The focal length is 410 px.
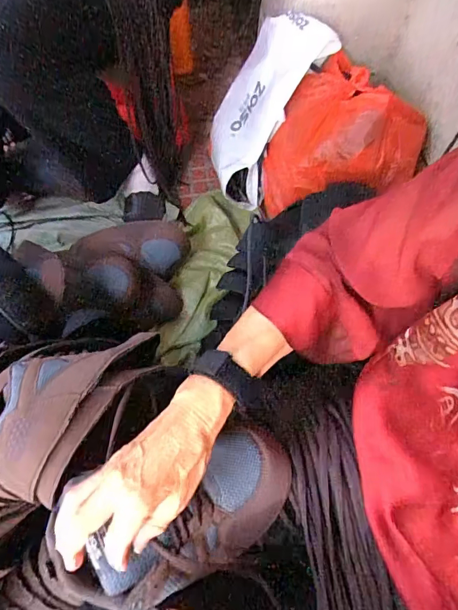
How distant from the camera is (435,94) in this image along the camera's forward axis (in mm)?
755

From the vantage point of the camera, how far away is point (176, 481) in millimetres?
292

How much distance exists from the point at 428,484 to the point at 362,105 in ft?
2.061

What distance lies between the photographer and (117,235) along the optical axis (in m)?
0.730

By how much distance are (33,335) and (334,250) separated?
15.14 inches

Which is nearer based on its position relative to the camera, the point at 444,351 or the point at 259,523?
the point at 444,351

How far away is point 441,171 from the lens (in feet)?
0.902

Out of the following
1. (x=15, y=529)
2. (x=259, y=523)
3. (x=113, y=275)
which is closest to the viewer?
(x=259, y=523)

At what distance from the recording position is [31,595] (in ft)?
1.280

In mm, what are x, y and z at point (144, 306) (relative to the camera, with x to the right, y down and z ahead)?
(-157, 3, 758)

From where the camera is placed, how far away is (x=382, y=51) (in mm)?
937

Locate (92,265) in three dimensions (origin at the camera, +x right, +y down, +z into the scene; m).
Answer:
(-0.233, -0.068, 0.697)

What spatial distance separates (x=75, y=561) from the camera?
11.64 inches

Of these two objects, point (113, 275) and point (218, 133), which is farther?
point (218, 133)

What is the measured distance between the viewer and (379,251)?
1.077 ft

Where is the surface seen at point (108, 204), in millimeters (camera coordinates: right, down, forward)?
(-265, -219, 898)

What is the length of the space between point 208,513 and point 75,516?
0.113 metres

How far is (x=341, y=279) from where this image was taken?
0.348 m

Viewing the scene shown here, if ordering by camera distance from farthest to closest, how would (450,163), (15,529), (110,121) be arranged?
(110,121), (15,529), (450,163)

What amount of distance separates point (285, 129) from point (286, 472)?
2.120 ft

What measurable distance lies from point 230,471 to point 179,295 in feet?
1.595

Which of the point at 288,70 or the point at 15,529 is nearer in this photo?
the point at 15,529

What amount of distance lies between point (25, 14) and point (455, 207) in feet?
2.473
